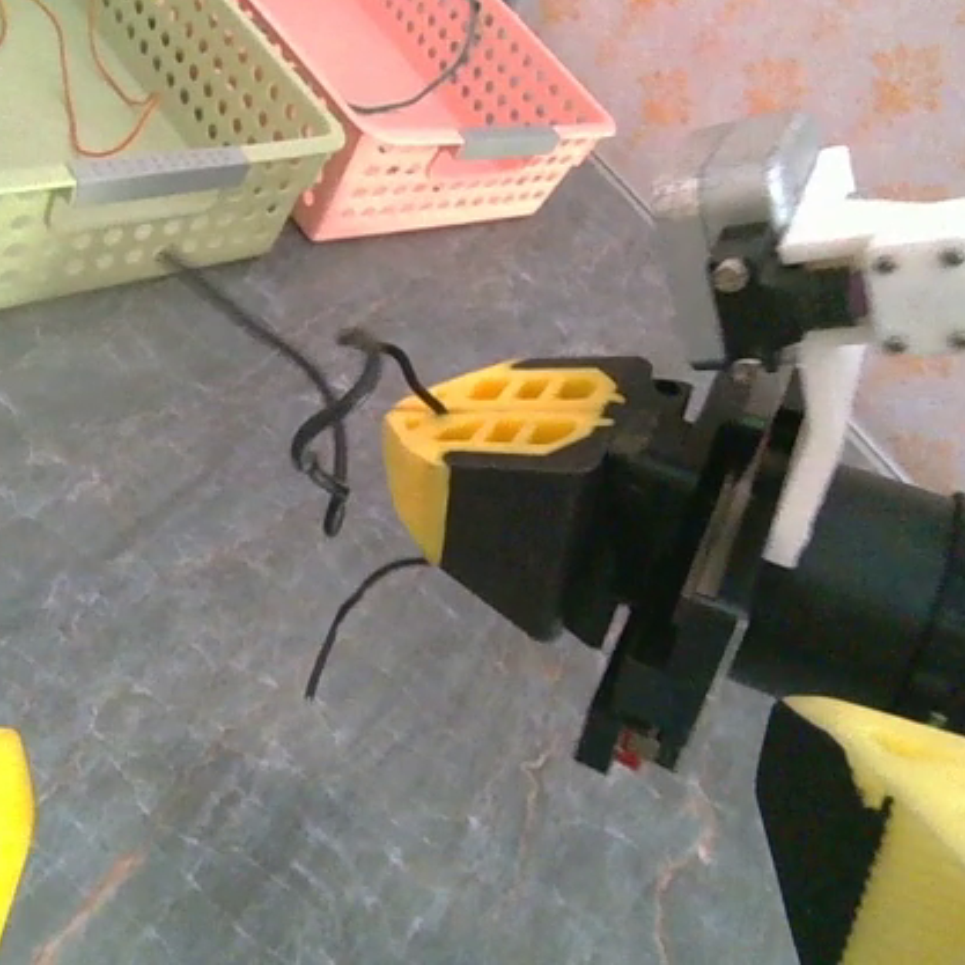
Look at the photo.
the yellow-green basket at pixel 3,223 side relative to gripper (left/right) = left
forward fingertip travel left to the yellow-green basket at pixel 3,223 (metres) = 0.265
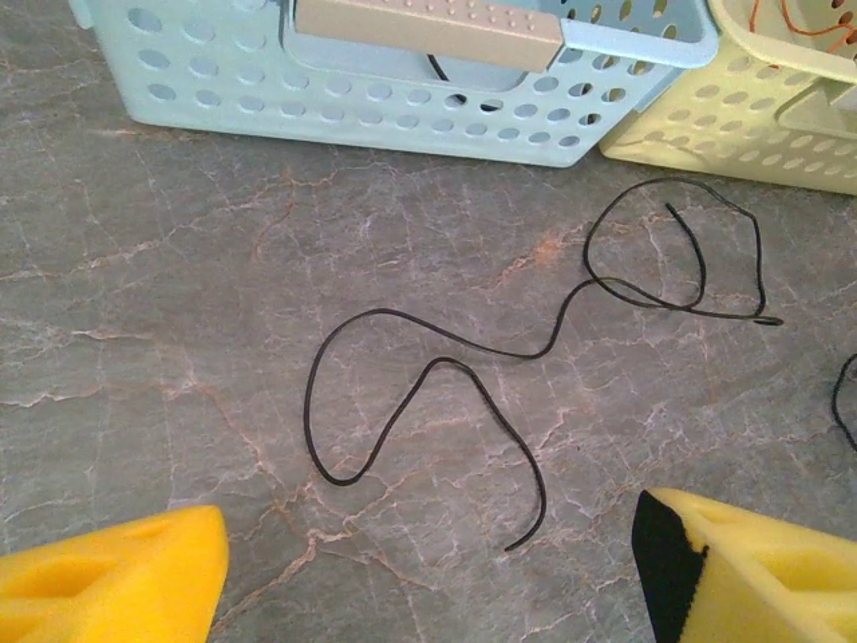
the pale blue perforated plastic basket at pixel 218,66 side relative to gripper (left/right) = left
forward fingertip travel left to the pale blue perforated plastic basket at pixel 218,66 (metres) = 0.118
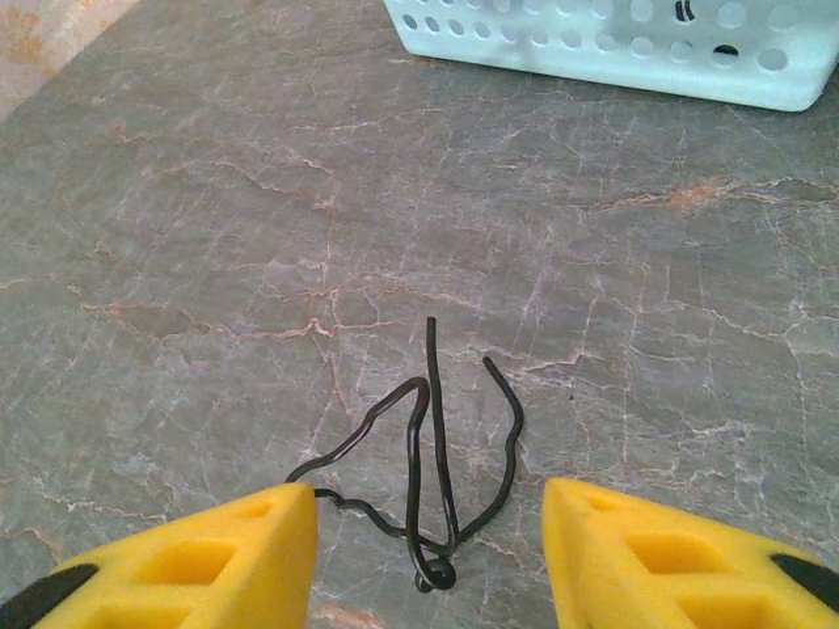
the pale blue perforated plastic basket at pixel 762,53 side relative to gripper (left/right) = right
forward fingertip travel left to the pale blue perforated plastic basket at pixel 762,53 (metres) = 0.119
